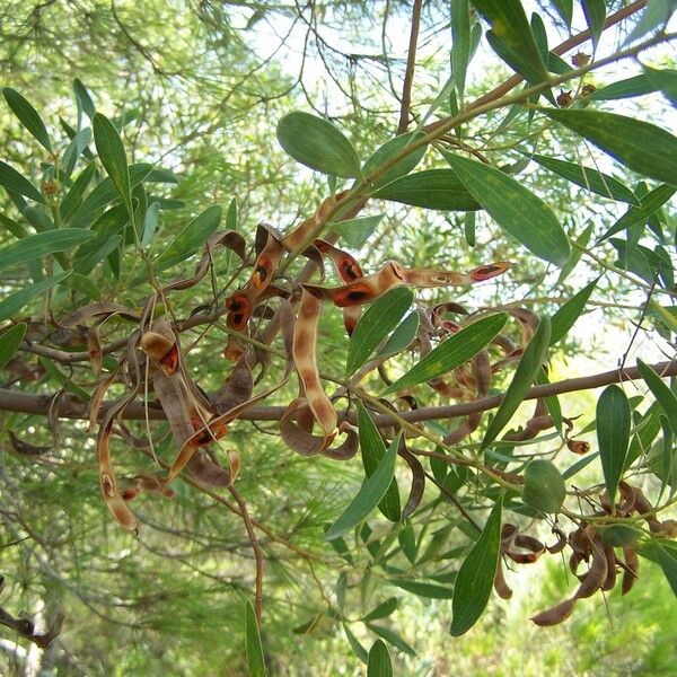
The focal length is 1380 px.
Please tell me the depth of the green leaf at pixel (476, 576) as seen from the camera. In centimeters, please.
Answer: 66.4
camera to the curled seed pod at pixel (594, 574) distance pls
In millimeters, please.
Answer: 745
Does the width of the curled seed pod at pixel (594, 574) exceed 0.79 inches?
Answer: no
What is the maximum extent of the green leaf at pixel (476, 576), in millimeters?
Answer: 71
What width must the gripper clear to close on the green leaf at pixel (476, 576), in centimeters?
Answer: 1.7
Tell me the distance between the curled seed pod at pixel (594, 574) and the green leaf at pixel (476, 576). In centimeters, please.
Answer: 10.9
